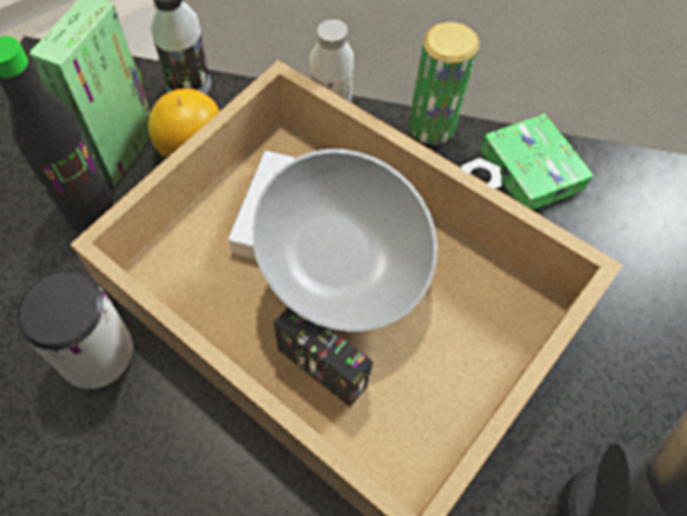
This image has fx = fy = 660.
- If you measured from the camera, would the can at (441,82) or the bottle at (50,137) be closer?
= bottle
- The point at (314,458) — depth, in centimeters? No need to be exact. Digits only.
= 54
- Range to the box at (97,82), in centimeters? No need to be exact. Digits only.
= 62
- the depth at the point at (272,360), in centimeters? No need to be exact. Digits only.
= 63
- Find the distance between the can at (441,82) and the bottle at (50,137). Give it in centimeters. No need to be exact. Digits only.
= 38
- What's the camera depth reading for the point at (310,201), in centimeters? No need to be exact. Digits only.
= 64
